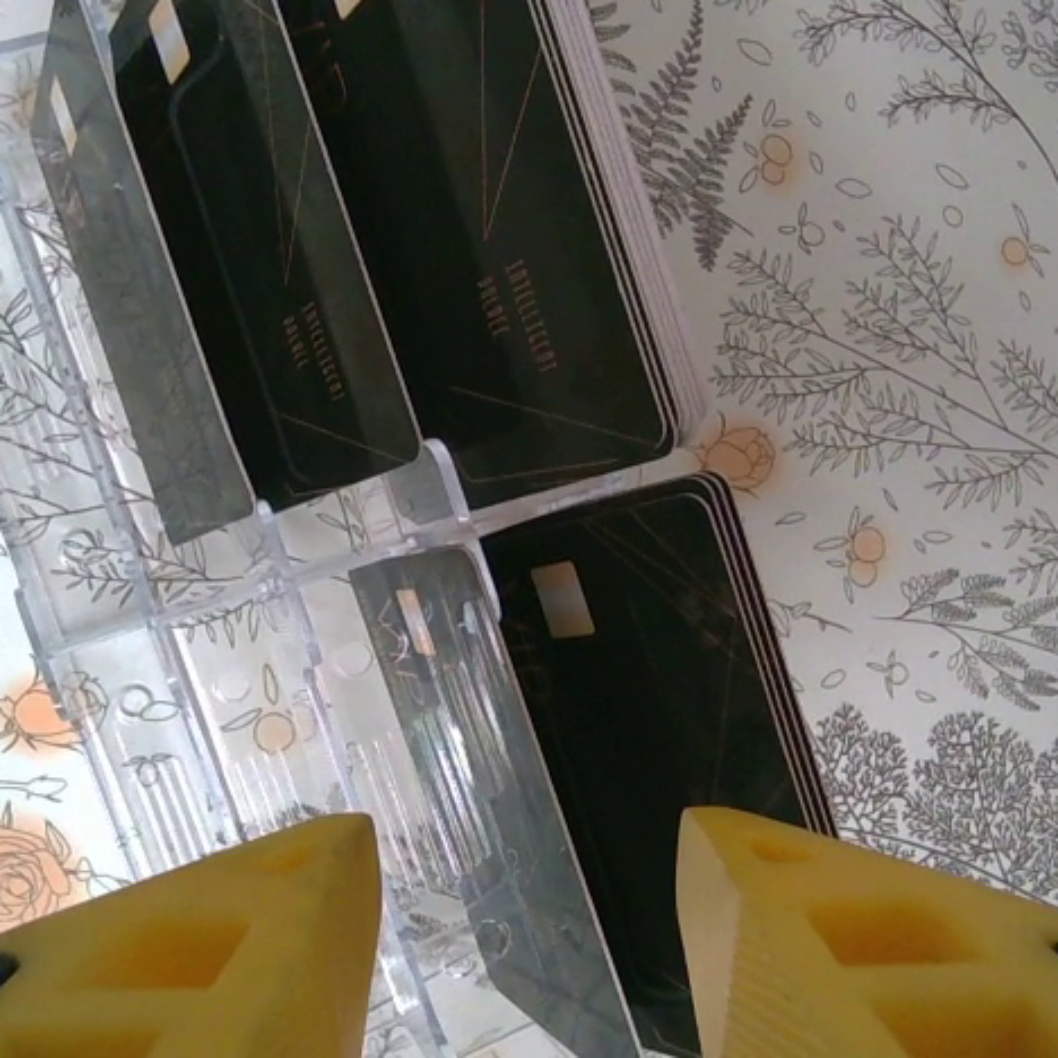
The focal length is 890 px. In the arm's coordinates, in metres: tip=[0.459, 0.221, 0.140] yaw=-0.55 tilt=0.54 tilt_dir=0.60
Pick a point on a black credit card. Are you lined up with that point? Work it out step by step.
Black credit card: pixel (521, 335)
Spot straight below the gripper: (404, 691)
Offset right in the image ~ 0.004 m
Offset up in the image ~ 0.060 m
Image right, in the arm's axes = (cos(yaw), sin(yaw)) = (cos(-0.55), sin(-0.55)) = (0.853, -0.523)
Image up, in the arm's axes = (-sin(yaw), cos(yaw)) = (0.523, 0.853)
Move = offset right * image right + offset up * image up = 0.004 * (0.853, -0.523) + 0.060 * (0.523, 0.853) = (0.035, 0.049) m
Target = tip + move = (0.459, 0.221) + (0.035, 0.049) = (0.494, 0.270) m
Length of the move = sqrt(0.035**2 + 0.049**2) = 0.060 m
Lined up (within 0.02 m)? 0.060 >= 0.02, so no
